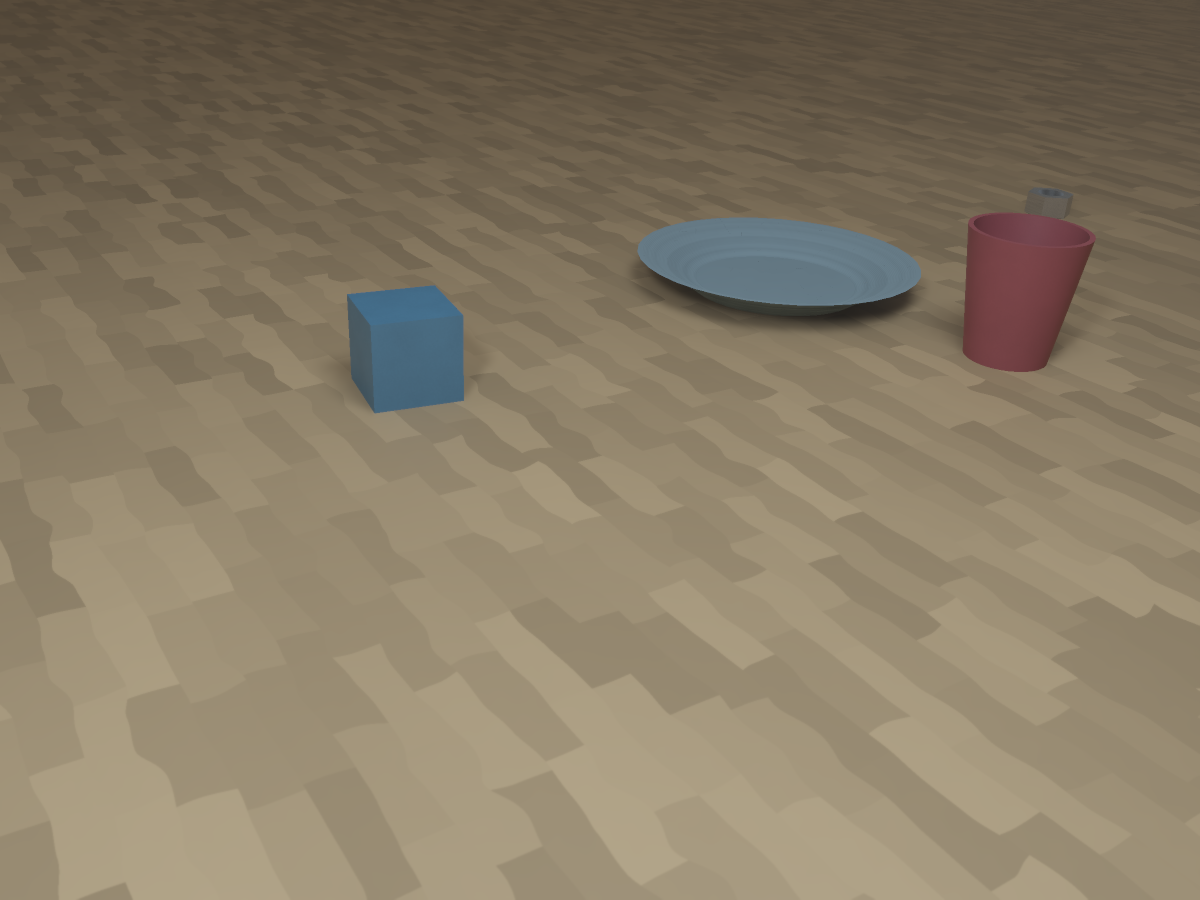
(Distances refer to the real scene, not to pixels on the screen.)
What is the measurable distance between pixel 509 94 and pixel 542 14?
0.708m

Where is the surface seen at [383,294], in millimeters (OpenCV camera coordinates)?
(-110, -79, 612)

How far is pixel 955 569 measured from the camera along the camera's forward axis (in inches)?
19.17

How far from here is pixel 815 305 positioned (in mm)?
703

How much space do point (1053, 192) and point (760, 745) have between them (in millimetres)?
753

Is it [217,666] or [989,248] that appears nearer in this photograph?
[217,666]

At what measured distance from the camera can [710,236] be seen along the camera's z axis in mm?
842

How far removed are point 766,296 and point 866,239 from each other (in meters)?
0.116

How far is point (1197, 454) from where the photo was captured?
59.3 cm

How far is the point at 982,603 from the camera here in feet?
1.527

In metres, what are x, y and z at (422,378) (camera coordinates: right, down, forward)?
(-0.088, -0.036, 0.596)

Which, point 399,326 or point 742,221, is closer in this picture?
point 399,326

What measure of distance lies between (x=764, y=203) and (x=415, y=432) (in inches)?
19.65

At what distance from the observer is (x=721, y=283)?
2.566ft

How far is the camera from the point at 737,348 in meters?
0.692

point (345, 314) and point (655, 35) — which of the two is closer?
point (345, 314)

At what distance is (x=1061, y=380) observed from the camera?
2.200 ft
